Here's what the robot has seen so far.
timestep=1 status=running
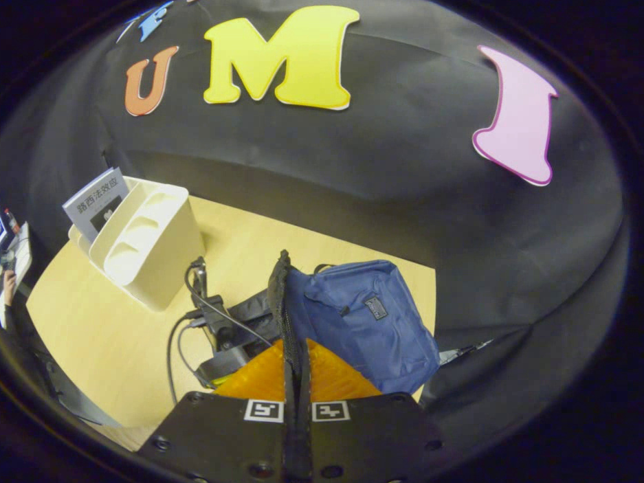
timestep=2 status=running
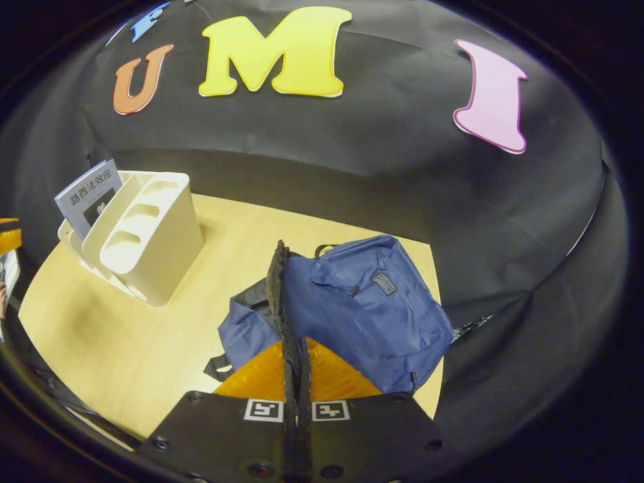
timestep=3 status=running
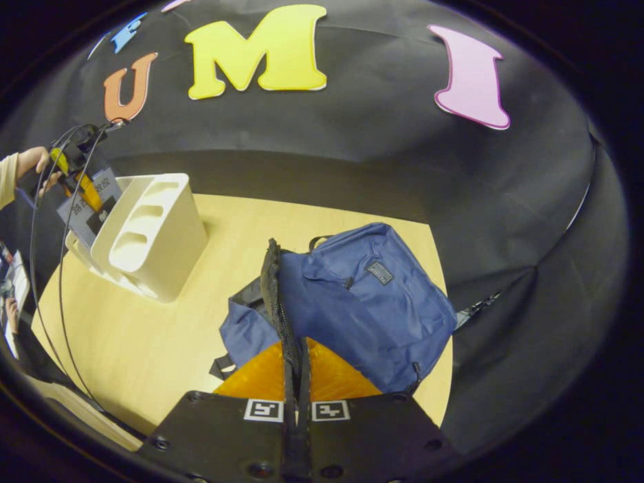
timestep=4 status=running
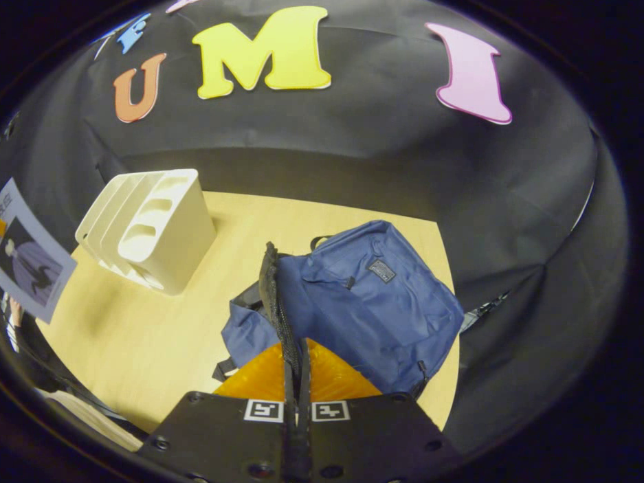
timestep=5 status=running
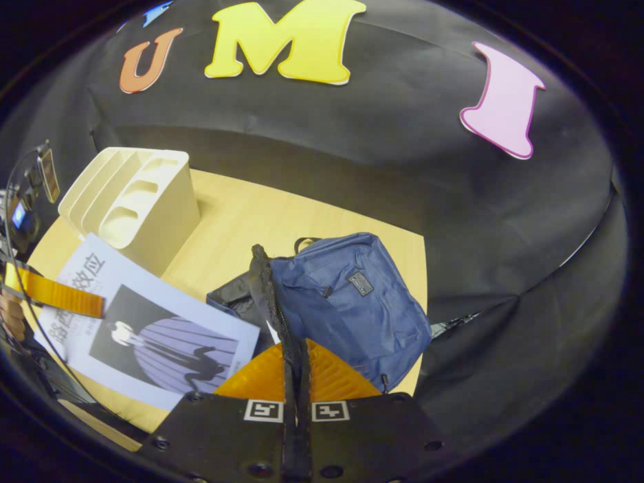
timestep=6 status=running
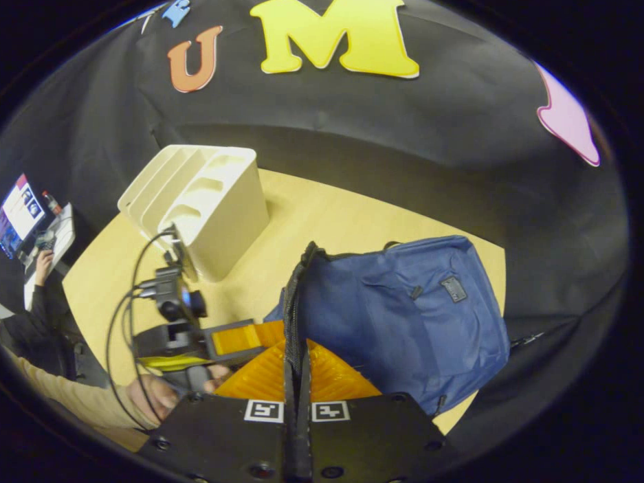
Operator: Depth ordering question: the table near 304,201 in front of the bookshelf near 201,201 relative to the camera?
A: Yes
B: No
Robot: B
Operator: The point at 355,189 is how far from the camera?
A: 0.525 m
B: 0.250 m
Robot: A
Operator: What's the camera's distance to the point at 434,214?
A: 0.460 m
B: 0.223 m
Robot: A
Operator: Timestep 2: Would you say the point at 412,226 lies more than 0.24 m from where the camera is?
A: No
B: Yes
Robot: B
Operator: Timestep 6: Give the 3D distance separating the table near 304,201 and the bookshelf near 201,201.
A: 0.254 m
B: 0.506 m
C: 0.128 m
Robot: A
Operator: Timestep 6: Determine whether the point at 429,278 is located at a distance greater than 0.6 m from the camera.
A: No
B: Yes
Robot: A
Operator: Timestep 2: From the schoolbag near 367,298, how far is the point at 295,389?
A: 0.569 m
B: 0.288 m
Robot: B
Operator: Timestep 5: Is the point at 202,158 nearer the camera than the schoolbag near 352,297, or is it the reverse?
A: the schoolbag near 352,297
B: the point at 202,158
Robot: A
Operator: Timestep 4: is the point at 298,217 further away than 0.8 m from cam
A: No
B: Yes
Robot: A
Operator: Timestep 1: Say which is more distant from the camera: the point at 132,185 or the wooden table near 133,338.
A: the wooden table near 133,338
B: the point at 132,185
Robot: B
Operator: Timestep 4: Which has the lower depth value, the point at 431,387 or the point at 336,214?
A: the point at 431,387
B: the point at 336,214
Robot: A
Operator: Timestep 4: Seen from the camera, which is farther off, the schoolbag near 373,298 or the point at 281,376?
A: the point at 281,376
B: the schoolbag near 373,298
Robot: B
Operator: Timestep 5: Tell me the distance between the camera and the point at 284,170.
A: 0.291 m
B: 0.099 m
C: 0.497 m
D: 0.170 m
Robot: C
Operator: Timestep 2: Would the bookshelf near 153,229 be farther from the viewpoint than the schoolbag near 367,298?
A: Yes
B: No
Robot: B
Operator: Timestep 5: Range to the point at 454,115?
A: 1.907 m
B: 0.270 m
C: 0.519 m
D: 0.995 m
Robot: B
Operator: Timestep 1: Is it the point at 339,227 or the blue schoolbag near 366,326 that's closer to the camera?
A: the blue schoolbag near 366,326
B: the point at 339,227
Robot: A
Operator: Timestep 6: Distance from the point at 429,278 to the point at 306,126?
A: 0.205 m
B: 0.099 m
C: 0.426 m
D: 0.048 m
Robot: C
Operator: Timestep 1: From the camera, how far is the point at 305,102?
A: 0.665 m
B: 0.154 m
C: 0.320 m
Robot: C
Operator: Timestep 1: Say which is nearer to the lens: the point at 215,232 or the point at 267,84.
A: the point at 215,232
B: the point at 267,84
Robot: B
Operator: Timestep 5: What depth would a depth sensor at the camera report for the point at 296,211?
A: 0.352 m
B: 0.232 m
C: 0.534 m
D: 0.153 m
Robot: C
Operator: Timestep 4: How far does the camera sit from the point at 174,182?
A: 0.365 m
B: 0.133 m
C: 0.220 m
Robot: A
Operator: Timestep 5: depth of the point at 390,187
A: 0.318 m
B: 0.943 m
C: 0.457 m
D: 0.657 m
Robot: C
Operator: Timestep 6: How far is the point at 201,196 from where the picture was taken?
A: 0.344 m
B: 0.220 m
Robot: A
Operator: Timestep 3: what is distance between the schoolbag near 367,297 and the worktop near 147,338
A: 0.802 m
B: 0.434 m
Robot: B
